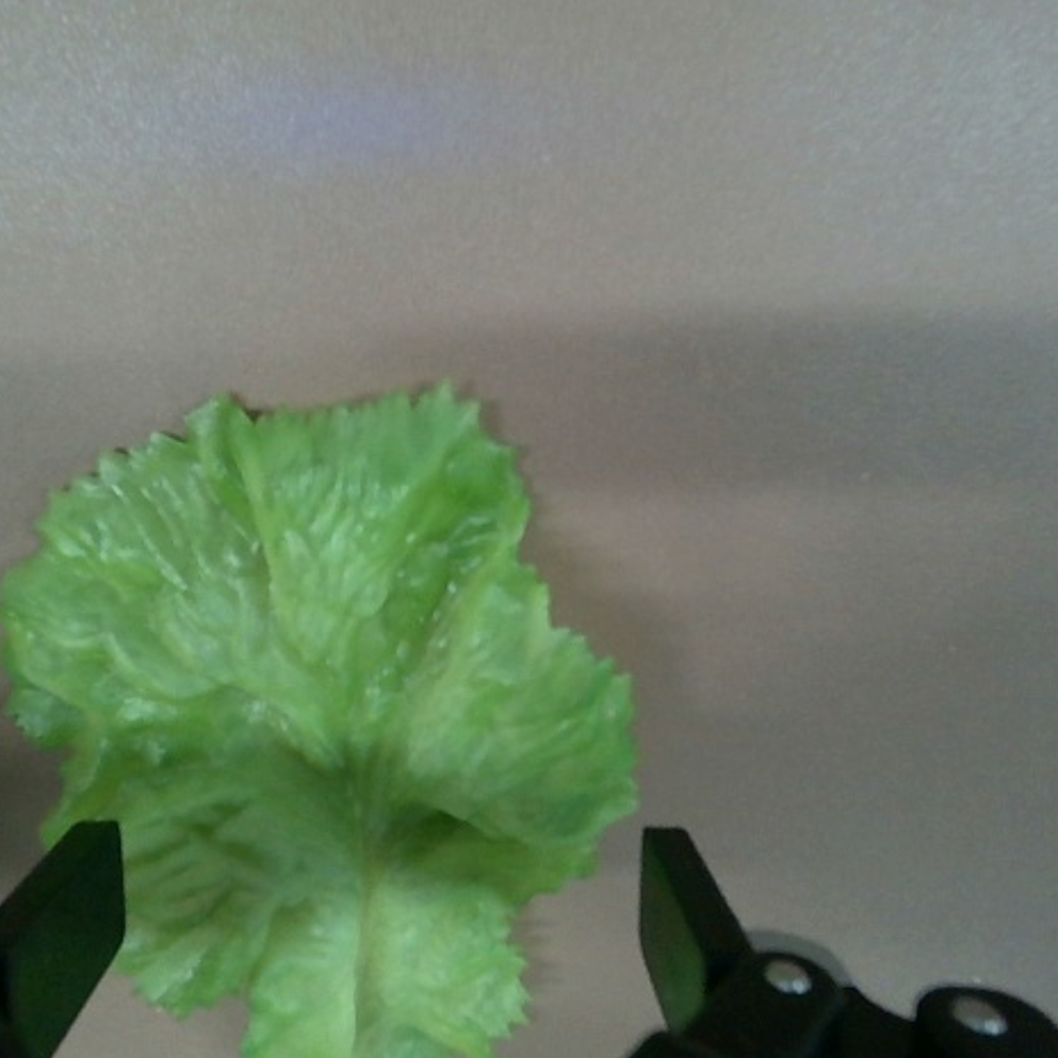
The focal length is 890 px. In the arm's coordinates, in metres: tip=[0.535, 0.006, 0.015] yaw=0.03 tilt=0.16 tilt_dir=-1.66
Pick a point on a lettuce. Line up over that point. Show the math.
Lettuce: at (293, 660)
Spot straight below the gripper: (391, 832)
Error right in the image: about -0.017 m
Error up in the image: about 0.037 m
Image right, in the arm's axes = (cos(yaw), sin(yaw)) = (cos(0.03), sin(0.03)) = (1.000, 0.030)
Image up, in the arm's axes = (-sin(yaw), cos(yaw)) = (-0.030, 1.000)
Move = error right * image right + error up * image up = -0.017 * (1.000, 0.030) + 0.037 * (-0.030, 1.000) = (-0.018, 0.036) m
New position = tip + move = (0.535, 0.006) + (-0.018, 0.036) = (0.517, 0.042) m
Length of the move = sqrt((-0.018)^2 + 0.036^2) = 0.040 m
Lined up to begin with (within 0.02 m)? 0.040 >= 0.02, so no
